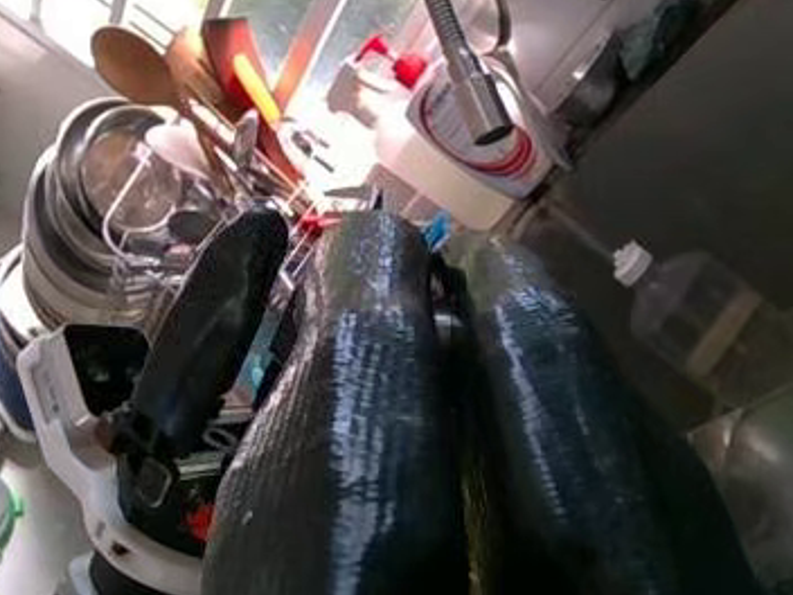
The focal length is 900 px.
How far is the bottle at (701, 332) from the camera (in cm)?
64.5
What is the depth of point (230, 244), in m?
0.256
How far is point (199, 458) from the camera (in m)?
0.270
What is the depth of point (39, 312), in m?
1.071
